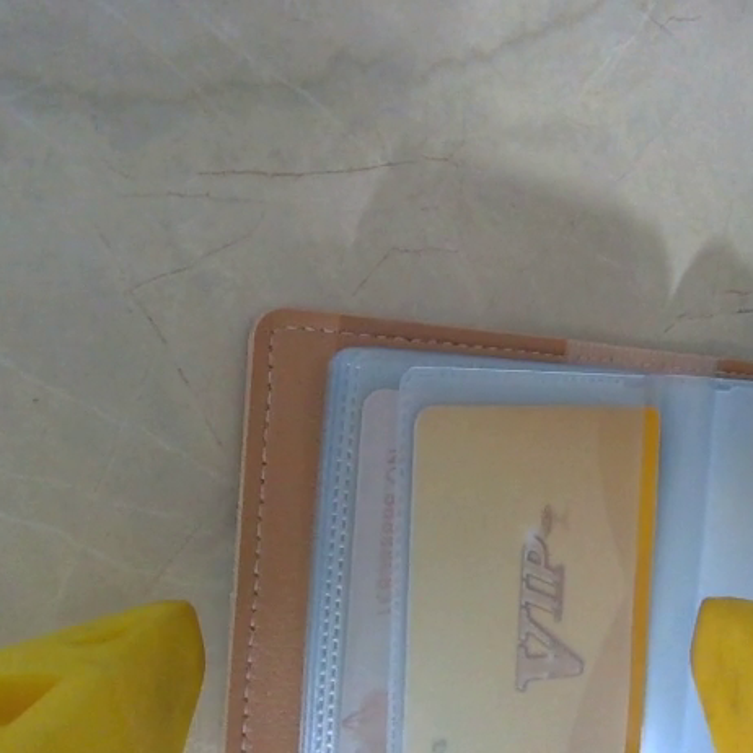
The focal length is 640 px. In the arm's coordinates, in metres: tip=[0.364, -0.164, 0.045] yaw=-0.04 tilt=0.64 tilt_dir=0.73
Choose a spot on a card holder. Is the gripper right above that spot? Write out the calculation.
Card holder: pixel (276, 489)
Going straight down, the gripper lands at: (397, 599)
Gap right in the picture ≈ -0.018 m
Gap up in the picture ≈ 0.019 m
Picture right, in the arm's axes = (cos(yaw), sin(yaw)) = (cos(-0.04), sin(-0.04)) = (0.999, -0.040)
Picture up, in the arm's axes = (-sin(yaw), cos(yaw)) = (0.040, 0.999)
Move = gap right · picture right + gap up · picture up = -0.018 · (0.999, -0.040) + 0.019 · (0.040, 0.999) = (-0.017, 0.020) m
New position = tip + move = (0.364, -0.164) + (-0.017, 0.020) = (0.347, -0.144) m
Distance to move = √((-0.017)² + 0.020²) = 0.026 m
Lined up (within 0.02 m)? 0.026 ≥ 0.02, so no
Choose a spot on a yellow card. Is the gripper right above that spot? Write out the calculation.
Yellow card: pixel (532, 554)
Going straight down, the gripper lands at: (397, 599)
Gap right in the picture ≈ 0.026 m
Gap up in the picture ≈ 0.005 m
Picture right, in the arm's axes = (cos(yaw), sin(yaw)) = (cos(-0.04), sin(-0.04)) = (0.999, -0.040)
Picture up, in the arm's axes = (-sin(yaw), cos(yaw)) = (0.040, 0.999)
Move = gap right · picture right + gap up · picture up = 0.026 · (0.999, -0.040) + 0.005 · (0.040, 0.999) = (0.026, 0.004) m
New position = tip + move = (0.364, -0.164) + (0.026, 0.004) = (0.390, -0.160) m
Distance to move = √(0.026² + 0.004²) = 0.026 m
Lined up (within 0.02 m)? 0.026 ≥ 0.02, so no
